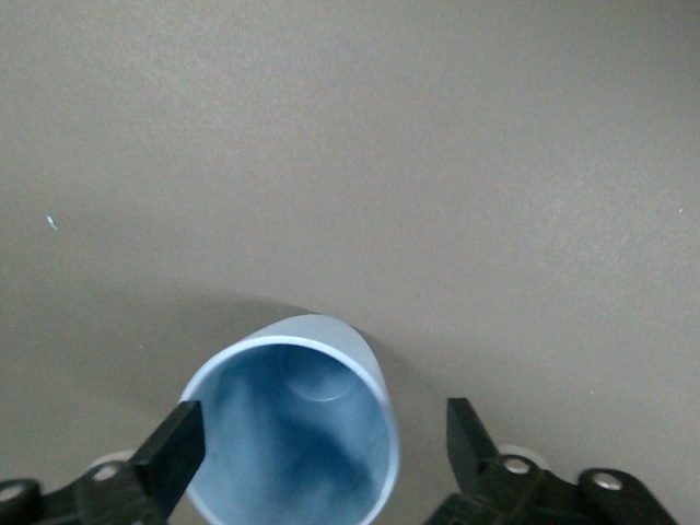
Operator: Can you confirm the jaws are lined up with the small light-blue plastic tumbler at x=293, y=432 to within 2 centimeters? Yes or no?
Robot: No
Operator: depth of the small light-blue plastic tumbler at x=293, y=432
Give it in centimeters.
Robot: Somewhere near 21.2 centimeters.
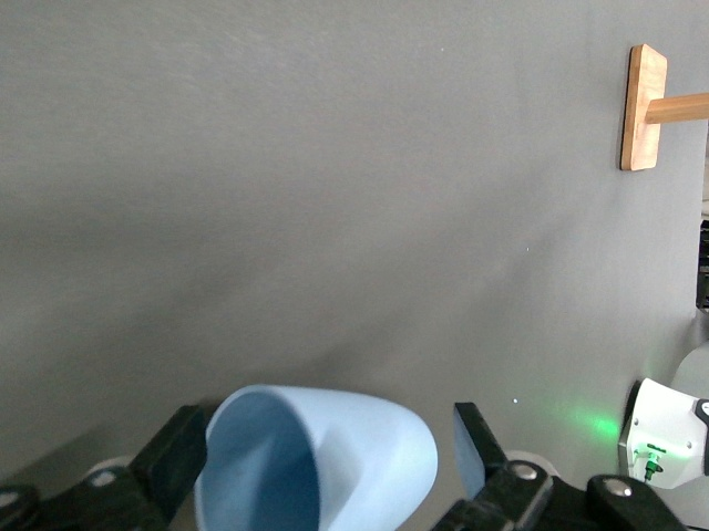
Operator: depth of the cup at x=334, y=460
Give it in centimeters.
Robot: Somewhere near 16.1 centimeters.
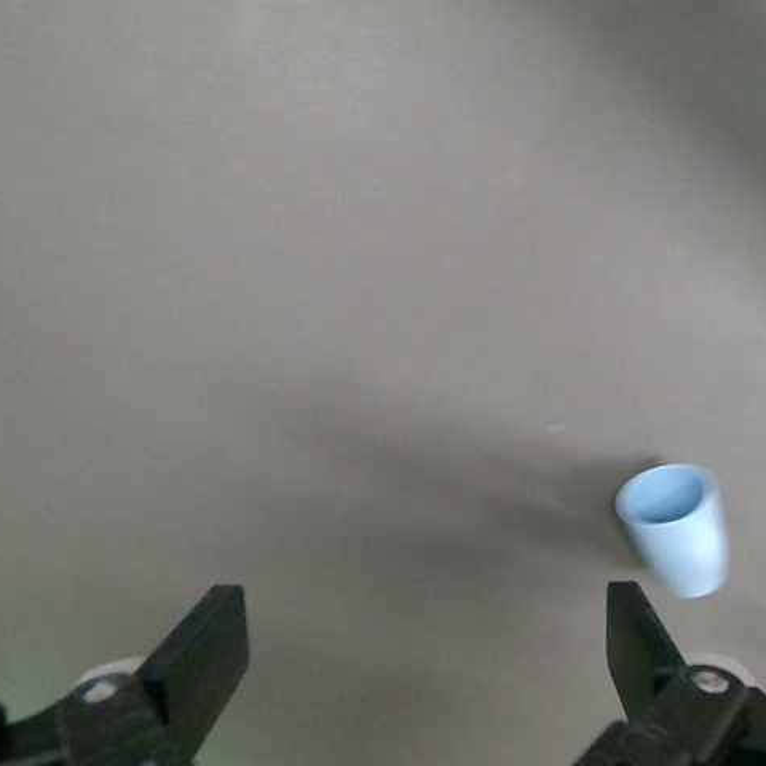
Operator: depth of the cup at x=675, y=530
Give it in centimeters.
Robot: Somewhere near 51.3 centimeters.
